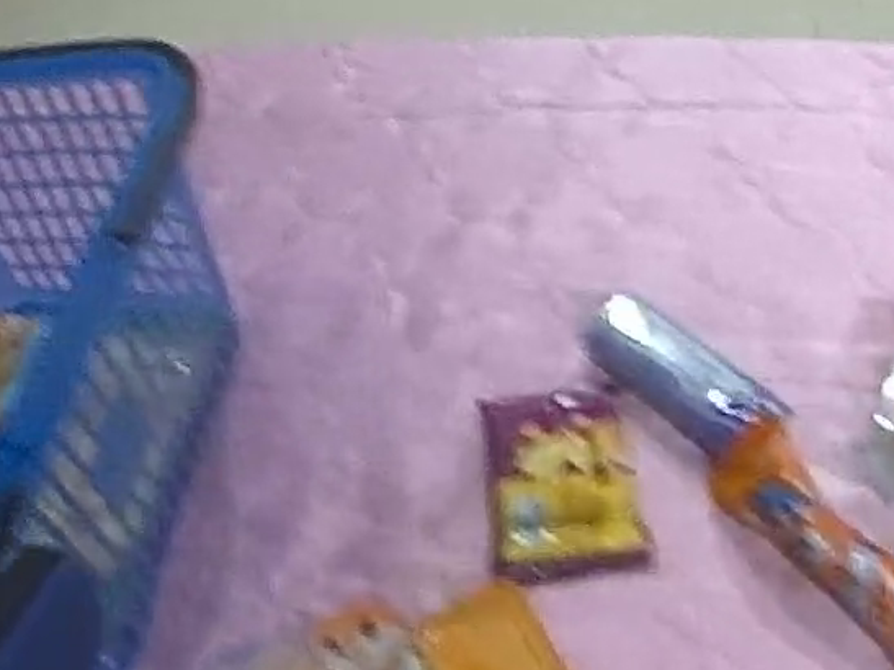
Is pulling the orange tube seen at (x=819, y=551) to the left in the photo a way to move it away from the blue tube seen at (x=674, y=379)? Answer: no
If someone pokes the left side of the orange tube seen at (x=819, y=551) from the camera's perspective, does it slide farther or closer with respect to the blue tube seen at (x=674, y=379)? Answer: farther
